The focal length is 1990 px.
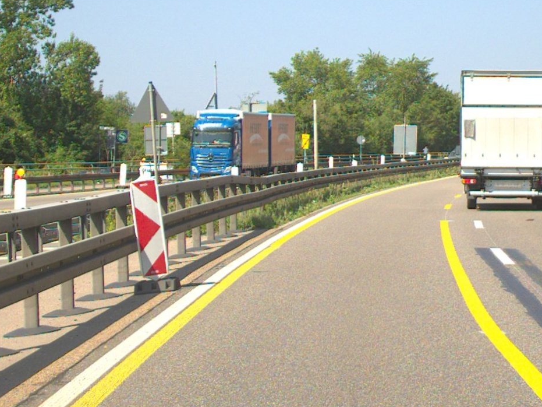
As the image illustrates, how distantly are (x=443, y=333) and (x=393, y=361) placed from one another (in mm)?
2121

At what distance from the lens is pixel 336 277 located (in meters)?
22.9

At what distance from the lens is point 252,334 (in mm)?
16123

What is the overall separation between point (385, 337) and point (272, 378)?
2877mm

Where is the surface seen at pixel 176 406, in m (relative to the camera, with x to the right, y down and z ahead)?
(-0.55, 1.17, 11.67)

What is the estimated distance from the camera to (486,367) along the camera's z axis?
13.6 metres

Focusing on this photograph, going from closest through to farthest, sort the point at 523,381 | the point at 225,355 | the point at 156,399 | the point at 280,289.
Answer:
the point at 156,399, the point at 523,381, the point at 225,355, the point at 280,289

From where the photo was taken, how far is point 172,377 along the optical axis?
42.6 feet

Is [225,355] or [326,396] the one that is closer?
[326,396]

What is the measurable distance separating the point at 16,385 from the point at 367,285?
29.2 ft

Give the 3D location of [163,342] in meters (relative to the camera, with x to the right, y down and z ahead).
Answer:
(-0.82, 1.06, 15.43)

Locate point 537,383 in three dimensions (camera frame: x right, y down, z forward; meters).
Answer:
(1.71, 1.15, 12.78)

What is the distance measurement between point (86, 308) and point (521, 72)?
96.0 feet

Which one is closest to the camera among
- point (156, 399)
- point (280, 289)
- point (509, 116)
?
point (156, 399)

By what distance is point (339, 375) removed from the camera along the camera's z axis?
519 inches

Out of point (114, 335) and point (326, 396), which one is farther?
point (114, 335)

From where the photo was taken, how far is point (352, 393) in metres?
12.2

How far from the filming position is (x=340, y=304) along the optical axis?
19.3m

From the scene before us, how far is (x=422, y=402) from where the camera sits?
39.2 ft

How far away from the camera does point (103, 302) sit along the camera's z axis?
2084 centimetres

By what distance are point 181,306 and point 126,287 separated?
407cm

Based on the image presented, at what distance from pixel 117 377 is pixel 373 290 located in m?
8.05

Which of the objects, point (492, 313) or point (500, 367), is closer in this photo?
point (500, 367)
